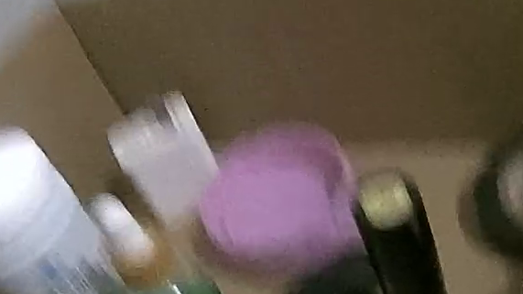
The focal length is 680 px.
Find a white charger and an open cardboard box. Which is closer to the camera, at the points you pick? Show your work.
White charger: pixel (161, 159), depth: about 34.6 cm
Open cardboard box: pixel (424, 59), depth: about 29.4 cm
Comparison: 29.4 < 34.6
Closer to the camera: open cardboard box
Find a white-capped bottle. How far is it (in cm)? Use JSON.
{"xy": [28, 233], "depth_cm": 24.8}
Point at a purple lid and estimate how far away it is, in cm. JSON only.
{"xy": [277, 196], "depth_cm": 32.8}
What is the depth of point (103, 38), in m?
0.37
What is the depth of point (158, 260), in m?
0.24
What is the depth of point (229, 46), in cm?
34.2
